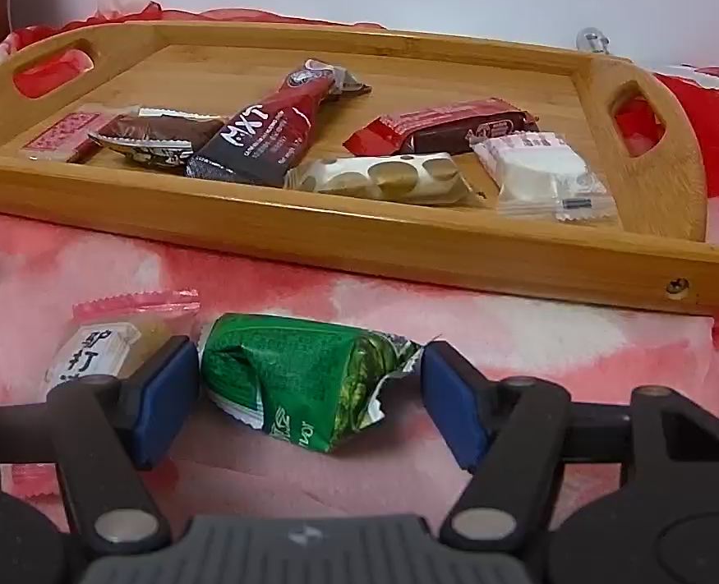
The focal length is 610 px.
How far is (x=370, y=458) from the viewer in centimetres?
14.7

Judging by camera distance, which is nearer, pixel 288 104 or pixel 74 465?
pixel 74 465

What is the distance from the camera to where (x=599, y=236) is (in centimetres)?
18.0

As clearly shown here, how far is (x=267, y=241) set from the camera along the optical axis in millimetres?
204

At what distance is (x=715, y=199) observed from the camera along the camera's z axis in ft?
0.741

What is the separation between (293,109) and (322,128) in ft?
0.074

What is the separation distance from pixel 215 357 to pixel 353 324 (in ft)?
0.206

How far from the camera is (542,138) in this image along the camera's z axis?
23.6cm

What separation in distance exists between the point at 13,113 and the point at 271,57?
0.178 metres

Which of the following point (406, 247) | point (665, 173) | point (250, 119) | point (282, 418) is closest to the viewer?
point (282, 418)

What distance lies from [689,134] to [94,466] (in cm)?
24.3

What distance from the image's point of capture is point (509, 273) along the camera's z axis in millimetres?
192

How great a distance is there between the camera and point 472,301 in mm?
197

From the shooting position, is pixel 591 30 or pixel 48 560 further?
pixel 591 30

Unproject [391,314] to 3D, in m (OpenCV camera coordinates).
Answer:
(0.010, 0.007, 0.191)

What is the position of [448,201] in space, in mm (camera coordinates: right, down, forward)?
(33, -33, 223)

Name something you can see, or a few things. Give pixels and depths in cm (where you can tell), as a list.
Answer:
- green crumpled packet [307, 378]: 13.0 cm
- pink-edged clear packet [106, 345]
- red-and-pink patterned cloth [521, 337]: 18.4 cm

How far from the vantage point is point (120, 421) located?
0.088m
